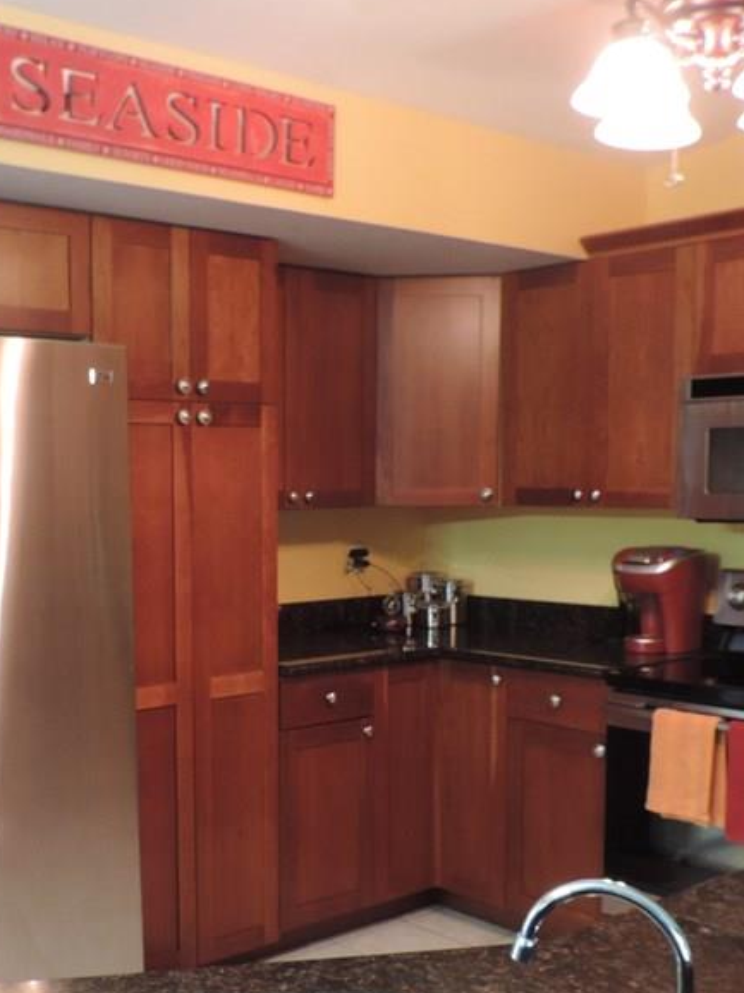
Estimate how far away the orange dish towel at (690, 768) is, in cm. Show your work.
Opposite edges: (685, 710), (685, 823)
Physical size: about 29.7 cm
Size in the image = 823 - 710 = 113 px
Focal length: about 1220 px
Depth = focal length * physical size / size in the image = 1220 * 29.7 / 113 = 320.7 cm
